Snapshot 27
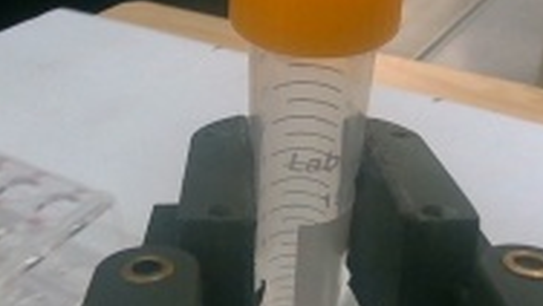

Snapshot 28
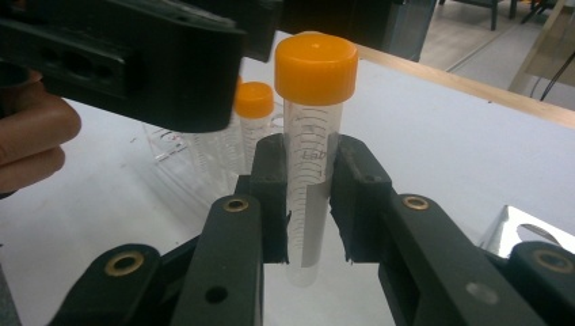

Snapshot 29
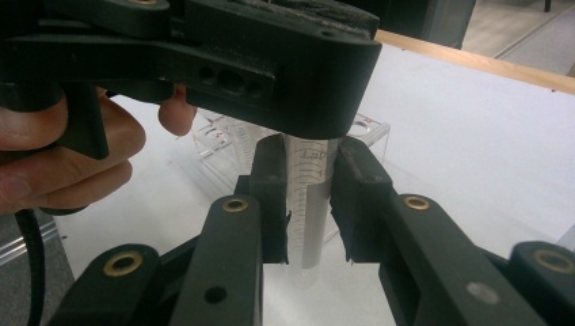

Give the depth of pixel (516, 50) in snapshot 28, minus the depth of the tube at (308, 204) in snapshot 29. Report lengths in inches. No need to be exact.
93

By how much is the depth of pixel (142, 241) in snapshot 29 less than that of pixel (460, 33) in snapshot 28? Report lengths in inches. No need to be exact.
100

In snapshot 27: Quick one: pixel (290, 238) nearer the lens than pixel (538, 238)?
Yes

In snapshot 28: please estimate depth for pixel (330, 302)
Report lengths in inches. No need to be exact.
8

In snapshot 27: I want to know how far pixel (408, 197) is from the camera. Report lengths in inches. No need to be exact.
3

